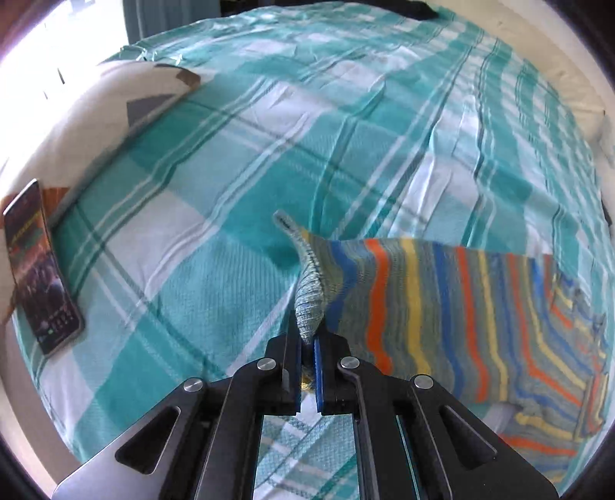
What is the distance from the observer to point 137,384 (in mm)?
124

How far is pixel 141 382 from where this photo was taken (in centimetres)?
12.5

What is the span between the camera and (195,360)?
136 millimetres

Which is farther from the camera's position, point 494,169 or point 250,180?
point 494,169

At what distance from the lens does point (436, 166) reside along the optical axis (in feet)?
0.682

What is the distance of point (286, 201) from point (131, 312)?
0.154m

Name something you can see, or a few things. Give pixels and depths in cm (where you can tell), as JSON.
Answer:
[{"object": "checked bed cover", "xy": [269, 162], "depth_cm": 19.6}, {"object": "phone", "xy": [39, 265]}]

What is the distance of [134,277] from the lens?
0.505ft

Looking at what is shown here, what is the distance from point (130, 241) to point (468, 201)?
325mm

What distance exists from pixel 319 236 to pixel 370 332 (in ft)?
0.257

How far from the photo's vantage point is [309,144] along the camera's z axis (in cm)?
20.3

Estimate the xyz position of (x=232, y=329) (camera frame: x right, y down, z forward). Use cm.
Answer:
(-4.8, 4.9, 14.7)

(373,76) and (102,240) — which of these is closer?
(102,240)

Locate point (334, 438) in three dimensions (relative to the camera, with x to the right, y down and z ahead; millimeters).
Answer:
(20, 124, 125)

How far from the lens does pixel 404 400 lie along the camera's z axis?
0.063 metres

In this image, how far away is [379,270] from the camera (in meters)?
0.165

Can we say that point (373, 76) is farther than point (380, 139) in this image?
Yes

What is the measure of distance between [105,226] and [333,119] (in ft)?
0.833
